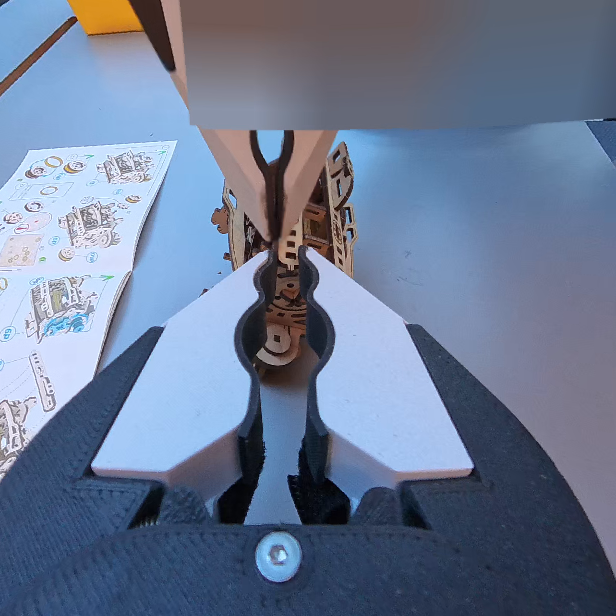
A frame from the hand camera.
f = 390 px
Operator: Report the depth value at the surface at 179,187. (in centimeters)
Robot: Roughly 29.9cm from the viewpoint.
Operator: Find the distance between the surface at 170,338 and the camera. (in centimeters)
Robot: About 9.1cm from the camera.
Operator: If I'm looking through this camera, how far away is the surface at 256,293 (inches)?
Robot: 4.2in from the camera.
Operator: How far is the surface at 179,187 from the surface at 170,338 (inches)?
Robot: My estimate is 9.6in.
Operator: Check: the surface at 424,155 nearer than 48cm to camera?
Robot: yes
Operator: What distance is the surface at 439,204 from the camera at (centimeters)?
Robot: It's roughly 27.1cm from the lens.
